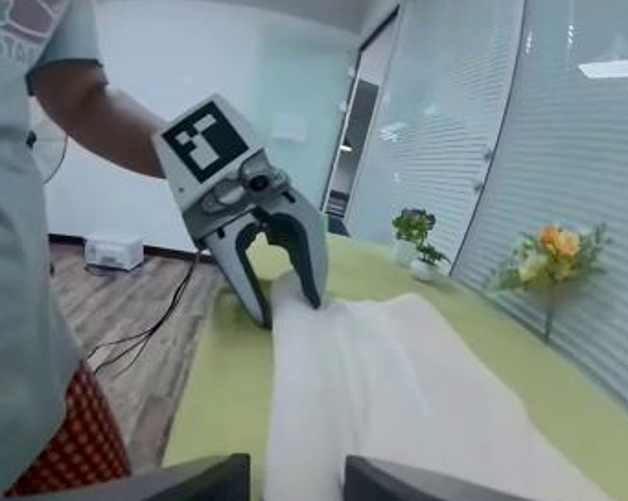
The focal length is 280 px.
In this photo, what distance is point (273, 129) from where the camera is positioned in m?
2.532

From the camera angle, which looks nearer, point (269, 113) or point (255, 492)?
point (255, 492)

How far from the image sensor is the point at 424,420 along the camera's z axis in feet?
0.456

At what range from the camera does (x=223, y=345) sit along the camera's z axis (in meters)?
0.199

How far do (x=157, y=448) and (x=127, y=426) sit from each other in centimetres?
16.0

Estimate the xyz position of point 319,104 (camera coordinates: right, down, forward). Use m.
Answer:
(0.062, -1.365, 2.547)

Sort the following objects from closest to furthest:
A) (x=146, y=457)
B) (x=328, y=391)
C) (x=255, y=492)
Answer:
(x=255, y=492)
(x=328, y=391)
(x=146, y=457)

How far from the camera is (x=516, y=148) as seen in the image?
0.659 meters

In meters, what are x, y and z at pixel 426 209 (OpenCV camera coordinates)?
(0.410, -0.162, 1.011)

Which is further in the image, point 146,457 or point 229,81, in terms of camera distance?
point 229,81

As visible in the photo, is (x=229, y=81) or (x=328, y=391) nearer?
(x=328, y=391)

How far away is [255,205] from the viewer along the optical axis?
0.253 meters

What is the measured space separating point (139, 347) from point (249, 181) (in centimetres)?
144.4

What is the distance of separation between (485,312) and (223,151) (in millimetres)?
557

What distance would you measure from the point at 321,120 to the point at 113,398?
2.651 metres

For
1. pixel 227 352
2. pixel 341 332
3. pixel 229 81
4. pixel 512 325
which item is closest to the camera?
pixel 227 352

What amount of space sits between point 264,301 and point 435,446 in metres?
0.177

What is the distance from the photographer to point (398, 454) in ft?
0.383

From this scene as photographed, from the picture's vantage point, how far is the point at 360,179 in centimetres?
178.0

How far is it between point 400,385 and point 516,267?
1.672 ft

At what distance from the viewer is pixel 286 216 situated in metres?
0.260

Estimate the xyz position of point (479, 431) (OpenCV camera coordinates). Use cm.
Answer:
(10.8, 10.7, 13.6)

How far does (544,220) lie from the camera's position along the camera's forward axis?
54.8 centimetres
